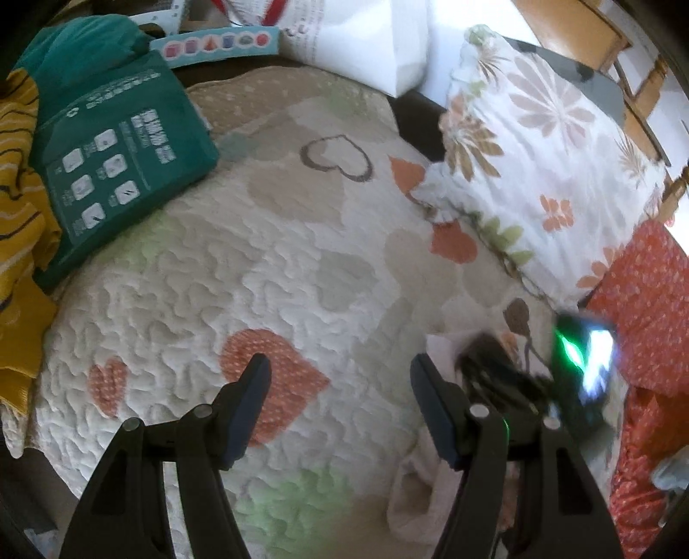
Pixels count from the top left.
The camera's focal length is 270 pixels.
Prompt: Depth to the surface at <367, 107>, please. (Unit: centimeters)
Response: 45.8cm from the camera.

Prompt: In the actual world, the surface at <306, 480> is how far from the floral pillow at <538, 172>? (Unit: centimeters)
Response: Roughly 49.0cm.

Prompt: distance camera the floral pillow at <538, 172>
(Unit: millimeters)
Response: Approximately 303mm.

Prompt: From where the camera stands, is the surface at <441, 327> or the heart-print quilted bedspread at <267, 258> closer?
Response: The nearer one is the heart-print quilted bedspread at <267, 258>.

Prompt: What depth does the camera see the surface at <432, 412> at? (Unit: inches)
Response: Its depth is about 3.3in.

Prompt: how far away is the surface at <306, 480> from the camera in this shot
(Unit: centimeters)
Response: I'd say 15.5cm.

